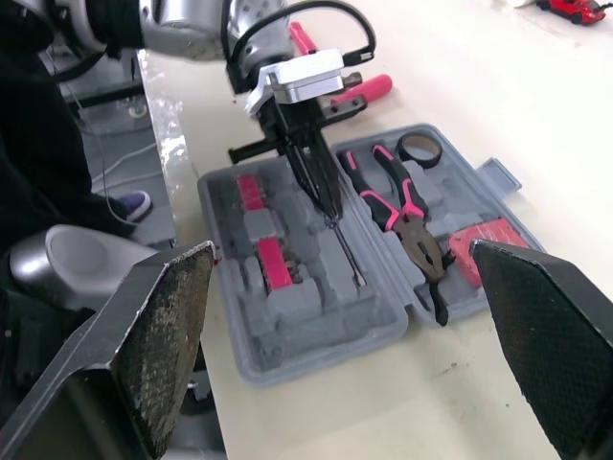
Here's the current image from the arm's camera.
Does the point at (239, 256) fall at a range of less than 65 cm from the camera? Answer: Yes
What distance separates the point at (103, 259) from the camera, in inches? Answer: 16.2
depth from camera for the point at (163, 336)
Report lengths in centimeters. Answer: 6.9
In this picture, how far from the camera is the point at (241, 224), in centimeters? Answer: 31.7
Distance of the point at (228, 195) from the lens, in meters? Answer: 0.340
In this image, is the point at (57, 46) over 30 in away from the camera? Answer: No
